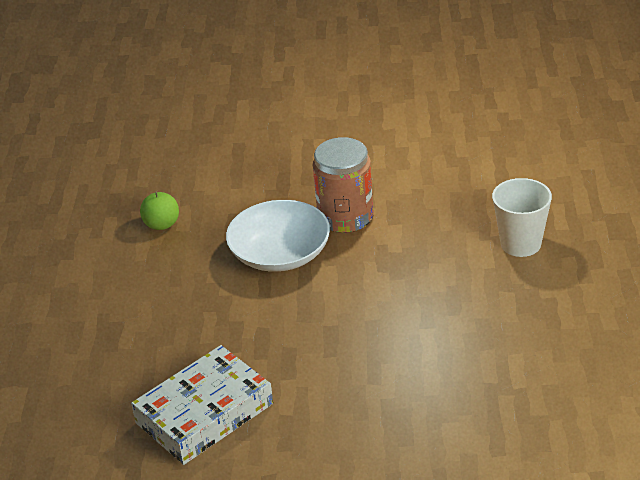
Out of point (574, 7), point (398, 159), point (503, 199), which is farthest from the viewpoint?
point (574, 7)

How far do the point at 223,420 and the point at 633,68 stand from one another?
1.084 meters

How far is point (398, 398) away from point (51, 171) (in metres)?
0.808

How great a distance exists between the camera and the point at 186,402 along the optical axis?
1849 mm

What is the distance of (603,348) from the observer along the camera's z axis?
1928 millimetres

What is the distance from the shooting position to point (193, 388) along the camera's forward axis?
1869 mm

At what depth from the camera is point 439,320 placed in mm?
1997

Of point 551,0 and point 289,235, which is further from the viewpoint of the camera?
point 551,0

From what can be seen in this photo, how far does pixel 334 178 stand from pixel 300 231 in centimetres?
11.8

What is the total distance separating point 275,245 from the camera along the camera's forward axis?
2.151m

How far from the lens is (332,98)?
97.13 inches

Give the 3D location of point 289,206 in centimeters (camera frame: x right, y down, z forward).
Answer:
(-4.8, -5.3, 217.9)

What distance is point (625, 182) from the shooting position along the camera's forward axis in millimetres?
2215

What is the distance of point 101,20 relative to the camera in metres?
2.746

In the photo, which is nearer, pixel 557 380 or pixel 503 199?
pixel 557 380

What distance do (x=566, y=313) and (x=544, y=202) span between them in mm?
187

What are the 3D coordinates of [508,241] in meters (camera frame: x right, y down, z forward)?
(0.283, 0.002, 2.079)
